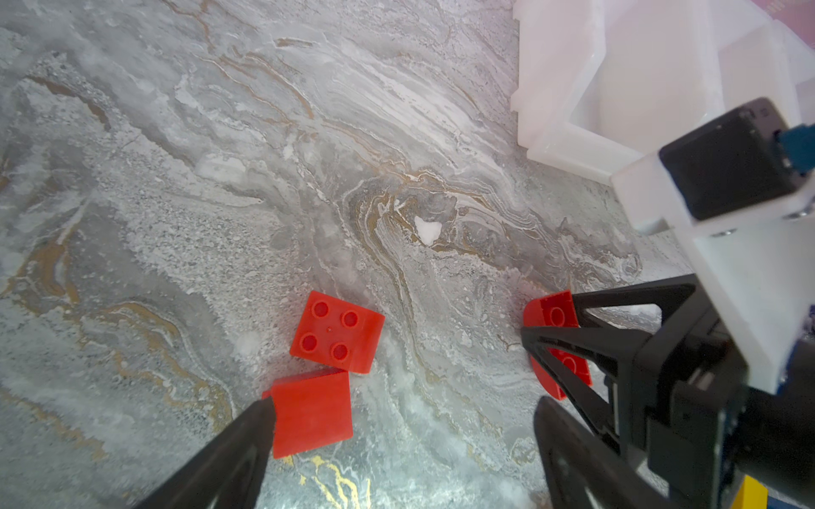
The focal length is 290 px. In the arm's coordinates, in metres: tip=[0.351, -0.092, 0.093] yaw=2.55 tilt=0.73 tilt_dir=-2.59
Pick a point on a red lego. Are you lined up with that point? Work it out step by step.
Red lego: at (550, 311)
Spot straight below the gripper: (358, 373)
Offset right in the picture ~ 0.132 m
Offset up in the picture ~ 0.029 m
Picture right, in the arm's axes = (cos(yaw), sin(yaw)) = (cos(2.55), sin(2.55)) = (-0.830, 0.558)
Picture up, in the arm's axes = (-sin(yaw), cos(yaw)) = (-0.558, -0.830)
Move = offset right * picture right + offset up * picture up = 0.132 * (-0.830, 0.558) + 0.029 * (-0.558, -0.830) = (-0.126, 0.050) m
New position = tip + move = (0.351, -0.092) + (-0.126, 0.050) = (0.225, -0.042) m
Distance to move = sqrt((-0.126)**2 + 0.050**2) = 0.136 m
Lined up (within 0.02 m)? 0.136 >= 0.02, so no
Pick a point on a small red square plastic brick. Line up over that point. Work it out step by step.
Small red square plastic brick: at (338, 333)
Spot straight below the gripper: (358, 373)
Offset right in the picture ~ -0.013 m
Offset up in the picture ~ 0.020 m
Picture right, in the arm's axes = (cos(yaw), sin(yaw)) = (cos(2.55), sin(2.55)) = (-0.830, 0.558)
Picture up, in the arm's axes = (-sin(yaw), cos(yaw)) = (-0.558, -0.830)
Move = offset right * picture right + offset up * picture up = -0.013 * (-0.830, 0.558) + 0.020 * (-0.558, -0.830) = (0.000, -0.024) m
New position = tip + move = (0.351, -0.092) + (0.000, -0.024) = (0.351, -0.116) m
Distance to move = sqrt(0.000**2 + (-0.024)**2) = 0.024 m
Lined up before the move (within 0.02 m)? 0.024 >= 0.02, so no
